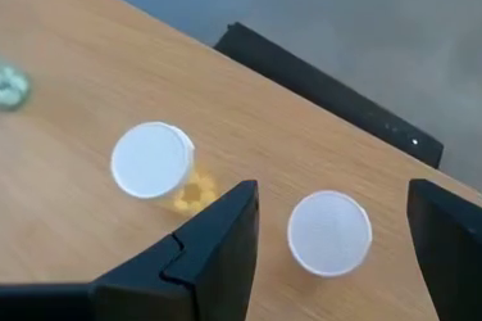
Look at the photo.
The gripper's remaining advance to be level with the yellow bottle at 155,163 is 1 inch.
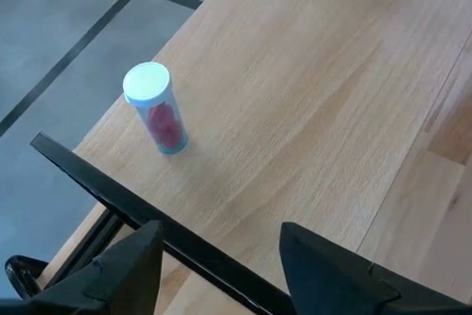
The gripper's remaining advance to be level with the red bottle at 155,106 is 3 inches.
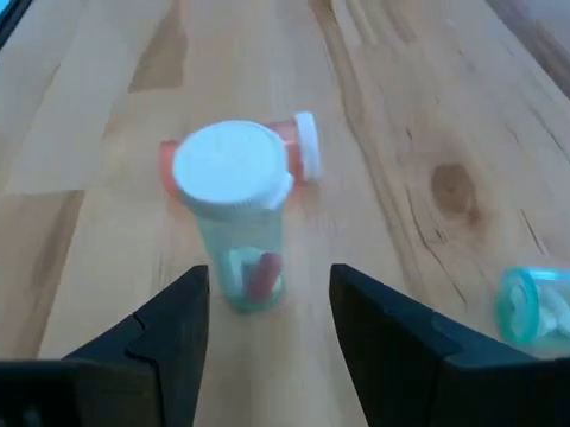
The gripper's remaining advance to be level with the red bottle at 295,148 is 2 inches.
